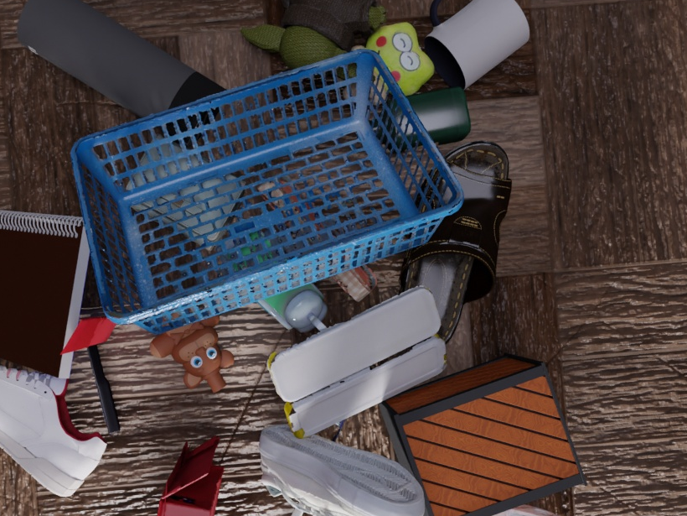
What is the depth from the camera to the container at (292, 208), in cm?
82.1
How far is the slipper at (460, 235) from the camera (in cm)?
92.6
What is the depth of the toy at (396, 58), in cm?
94.3
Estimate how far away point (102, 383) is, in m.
0.932
